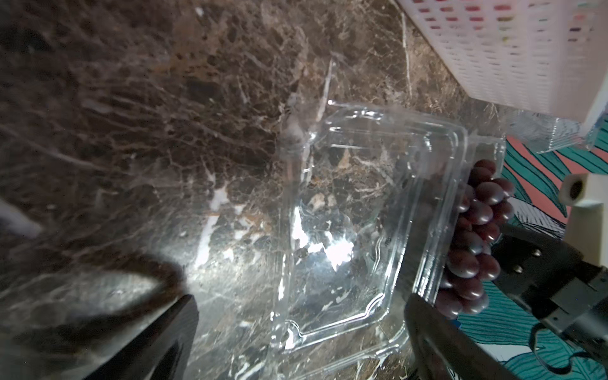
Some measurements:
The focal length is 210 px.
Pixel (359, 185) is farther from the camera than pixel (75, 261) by 4 inches.
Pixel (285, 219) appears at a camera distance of 5 inches.
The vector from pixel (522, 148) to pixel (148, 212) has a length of 31 inches.
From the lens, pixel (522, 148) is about 22 inches away.
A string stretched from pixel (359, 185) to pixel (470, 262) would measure 4 inches.
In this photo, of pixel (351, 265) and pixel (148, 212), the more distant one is pixel (351, 265).
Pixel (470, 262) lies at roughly 7 inches from the camera.
